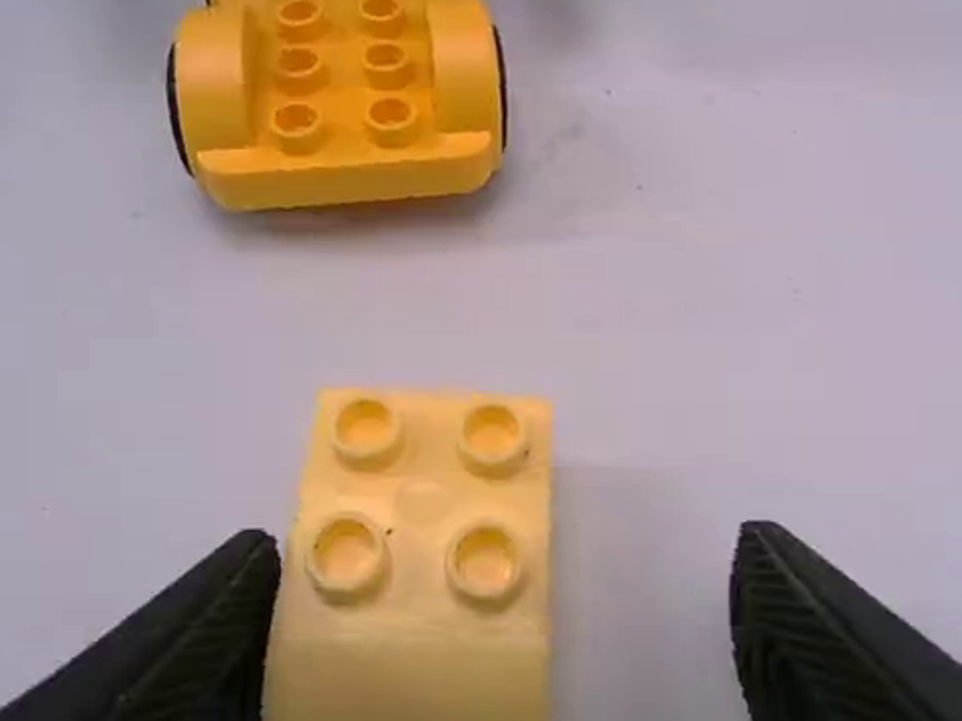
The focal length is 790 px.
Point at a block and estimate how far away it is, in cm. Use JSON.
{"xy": [423, 494], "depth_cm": 9.3}
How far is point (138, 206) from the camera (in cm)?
15.3
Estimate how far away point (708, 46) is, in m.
0.19
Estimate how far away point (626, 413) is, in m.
0.13
